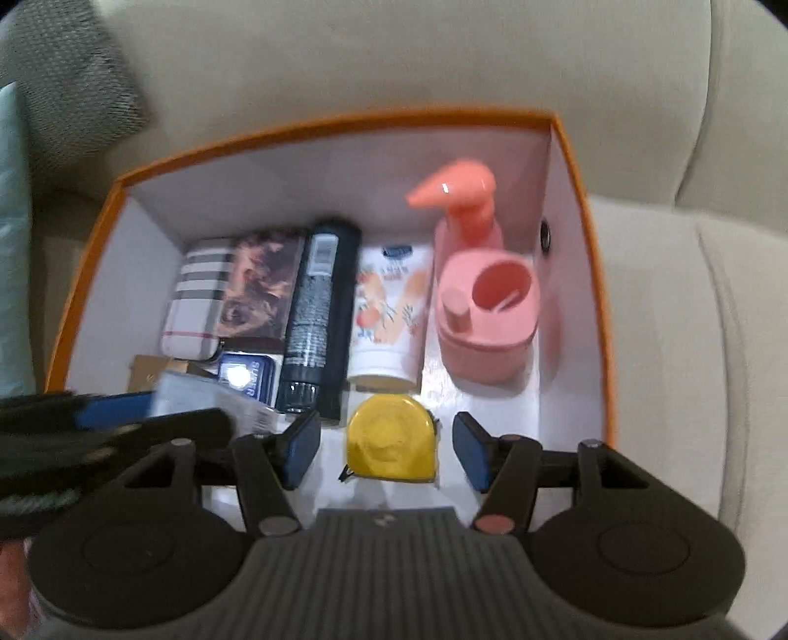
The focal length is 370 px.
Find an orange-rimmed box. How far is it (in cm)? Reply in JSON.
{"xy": [344, 123], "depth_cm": 17.7}
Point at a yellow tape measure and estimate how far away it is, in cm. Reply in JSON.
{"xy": [388, 443], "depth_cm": 20.2}
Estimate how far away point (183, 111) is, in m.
0.256
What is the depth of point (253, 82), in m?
0.237
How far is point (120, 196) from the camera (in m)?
0.209
